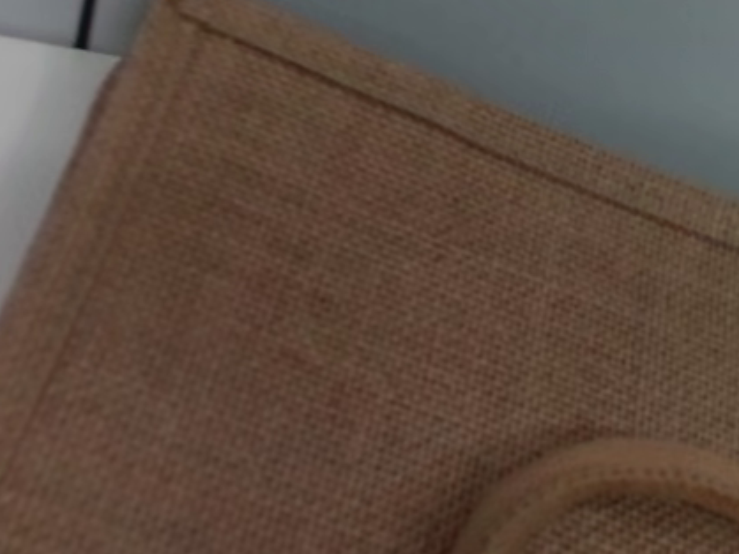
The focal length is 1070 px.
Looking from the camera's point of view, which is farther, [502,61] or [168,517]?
[502,61]

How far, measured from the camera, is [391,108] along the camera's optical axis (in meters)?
0.362

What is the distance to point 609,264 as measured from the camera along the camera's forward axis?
36.0cm

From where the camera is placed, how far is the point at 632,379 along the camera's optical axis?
34.2 centimetres

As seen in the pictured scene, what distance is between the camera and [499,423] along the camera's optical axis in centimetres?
32.1

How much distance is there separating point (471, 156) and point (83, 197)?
0.420ft

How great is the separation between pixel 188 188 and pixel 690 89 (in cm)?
18.3

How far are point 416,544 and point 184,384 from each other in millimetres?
78

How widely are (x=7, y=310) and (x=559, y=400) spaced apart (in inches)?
6.48

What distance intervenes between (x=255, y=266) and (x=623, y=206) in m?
0.132

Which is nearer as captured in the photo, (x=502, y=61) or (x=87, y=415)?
(x=87, y=415)

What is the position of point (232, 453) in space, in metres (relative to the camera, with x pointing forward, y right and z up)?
(0.294, -0.038, -0.049)

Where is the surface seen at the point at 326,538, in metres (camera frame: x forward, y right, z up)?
(0.291, -0.012, -0.071)

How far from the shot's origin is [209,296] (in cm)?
31.4

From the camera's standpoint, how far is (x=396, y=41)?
37.3 cm

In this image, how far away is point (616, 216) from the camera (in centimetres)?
36.9

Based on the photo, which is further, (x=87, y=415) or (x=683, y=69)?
(x=683, y=69)

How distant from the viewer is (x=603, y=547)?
1.026 feet

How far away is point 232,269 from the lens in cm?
31.9

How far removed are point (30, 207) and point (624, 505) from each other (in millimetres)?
200

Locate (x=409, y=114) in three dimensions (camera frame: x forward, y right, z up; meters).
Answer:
(0.361, 0.013, 0.054)
